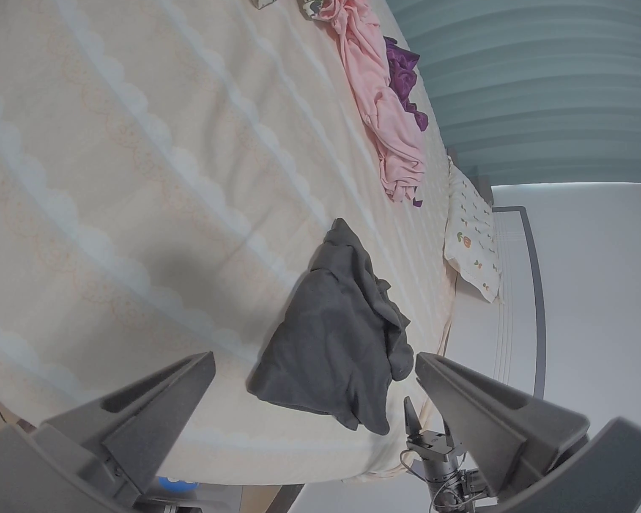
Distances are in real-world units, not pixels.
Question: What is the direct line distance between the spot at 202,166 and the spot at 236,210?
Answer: approx. 42 mm

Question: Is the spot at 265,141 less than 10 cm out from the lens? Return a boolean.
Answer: false

